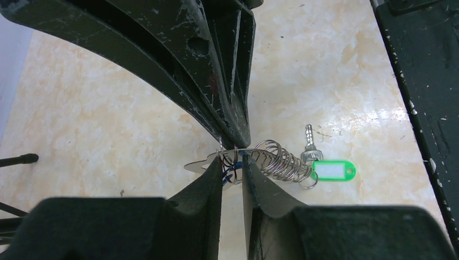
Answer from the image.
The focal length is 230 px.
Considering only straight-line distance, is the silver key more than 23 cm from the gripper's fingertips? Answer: nope
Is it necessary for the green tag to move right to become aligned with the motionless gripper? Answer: nope
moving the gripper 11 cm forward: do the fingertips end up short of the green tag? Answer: nope
